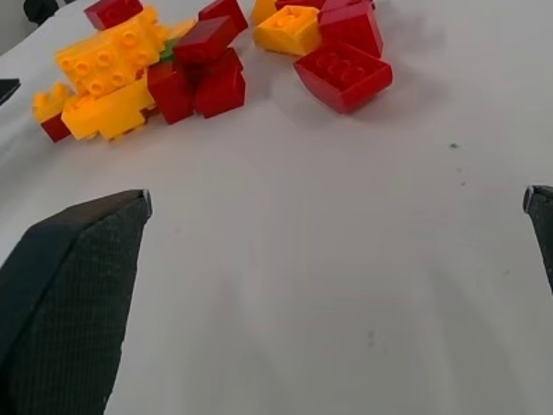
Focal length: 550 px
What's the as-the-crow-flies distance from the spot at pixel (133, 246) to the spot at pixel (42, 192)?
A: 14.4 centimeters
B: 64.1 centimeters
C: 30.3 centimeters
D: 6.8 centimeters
C
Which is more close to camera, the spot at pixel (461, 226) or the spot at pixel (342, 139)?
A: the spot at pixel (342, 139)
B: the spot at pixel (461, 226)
B
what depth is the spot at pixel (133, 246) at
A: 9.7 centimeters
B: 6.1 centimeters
A
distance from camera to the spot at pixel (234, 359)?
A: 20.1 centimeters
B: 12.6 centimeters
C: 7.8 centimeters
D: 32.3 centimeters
A
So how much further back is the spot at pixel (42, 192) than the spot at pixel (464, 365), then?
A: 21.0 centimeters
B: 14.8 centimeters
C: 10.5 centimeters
A
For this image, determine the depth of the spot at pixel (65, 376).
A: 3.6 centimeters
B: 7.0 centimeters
B
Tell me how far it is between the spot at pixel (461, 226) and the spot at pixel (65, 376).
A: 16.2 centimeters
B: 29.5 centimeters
A
